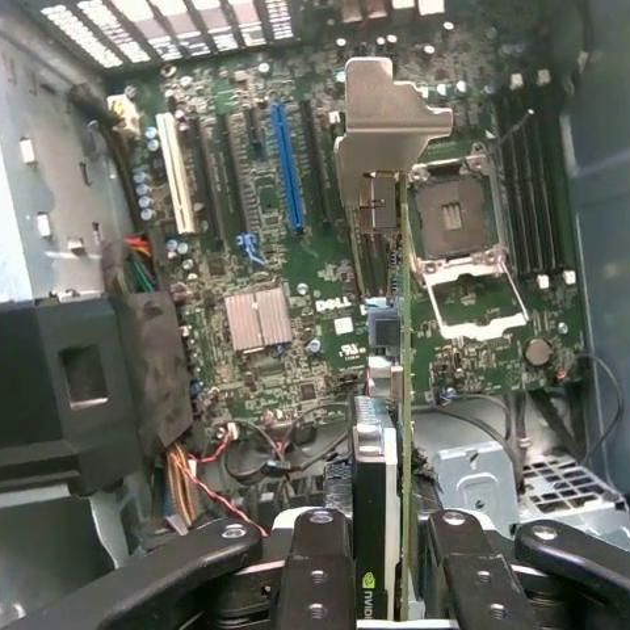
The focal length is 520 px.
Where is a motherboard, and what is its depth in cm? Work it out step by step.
Pixel: (265, 265)
Edges: (147, 235), (564, 182)
Apparent size = √((564 - 147)² + (235 - 182)²) = 420 px
True size ≈ 31.3 cm
Distance = focal length · true size / apparent size = 520 · 31.3 / 420 = 38.8 cm
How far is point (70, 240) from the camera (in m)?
0.296
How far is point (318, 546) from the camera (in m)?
0.094
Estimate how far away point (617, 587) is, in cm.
8.4
